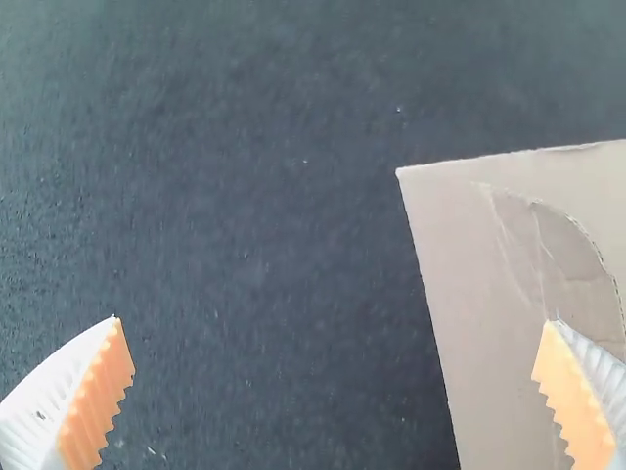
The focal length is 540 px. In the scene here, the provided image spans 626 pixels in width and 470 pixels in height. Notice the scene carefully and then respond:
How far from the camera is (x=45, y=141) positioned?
28.5cm

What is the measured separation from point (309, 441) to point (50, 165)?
21.7 centimetres

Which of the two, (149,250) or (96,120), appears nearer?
(149,250)

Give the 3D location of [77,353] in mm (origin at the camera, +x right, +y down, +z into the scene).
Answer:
(-57, 24, 104)

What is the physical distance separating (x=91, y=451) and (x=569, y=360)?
0.104 metres

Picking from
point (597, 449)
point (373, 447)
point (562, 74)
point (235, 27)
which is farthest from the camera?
point (562, 74)

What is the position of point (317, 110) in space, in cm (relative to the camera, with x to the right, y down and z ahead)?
(-1.2, -8.2, 32.3)

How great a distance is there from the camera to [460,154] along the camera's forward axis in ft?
1.078

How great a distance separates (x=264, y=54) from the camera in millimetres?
333

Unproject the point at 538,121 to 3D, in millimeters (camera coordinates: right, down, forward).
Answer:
(143, -87, 352)

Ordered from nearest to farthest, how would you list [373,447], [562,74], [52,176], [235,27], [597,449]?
[597,449] → [373,447] → [52,176] → [235,27] → [562,74]

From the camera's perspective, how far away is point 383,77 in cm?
34.2

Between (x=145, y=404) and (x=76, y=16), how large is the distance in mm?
283

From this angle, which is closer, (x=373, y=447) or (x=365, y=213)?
(x=373, y=447)

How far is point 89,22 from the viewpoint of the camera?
0.324 m

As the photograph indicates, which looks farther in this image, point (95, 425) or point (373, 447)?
point (373, 447)

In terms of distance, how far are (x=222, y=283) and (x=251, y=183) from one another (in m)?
0.060

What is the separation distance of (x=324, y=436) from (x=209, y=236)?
120mm

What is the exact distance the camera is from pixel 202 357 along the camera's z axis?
0.846 feet

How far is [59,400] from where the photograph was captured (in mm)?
89

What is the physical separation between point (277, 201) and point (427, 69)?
5.81 inches

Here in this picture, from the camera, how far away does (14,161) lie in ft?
0.908

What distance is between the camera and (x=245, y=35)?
337 mm
